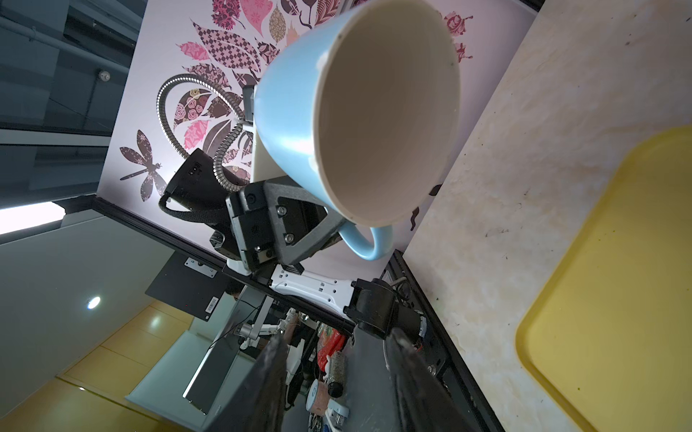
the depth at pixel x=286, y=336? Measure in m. Approx. 1.366 m
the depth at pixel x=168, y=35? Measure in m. Approx. 0.663 m
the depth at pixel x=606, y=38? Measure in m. Approx. 0.369 m
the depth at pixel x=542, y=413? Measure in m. Approx. 0.246 m
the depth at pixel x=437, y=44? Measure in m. Approx. 0.102 m
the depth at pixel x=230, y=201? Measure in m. Approx. 0.207 m
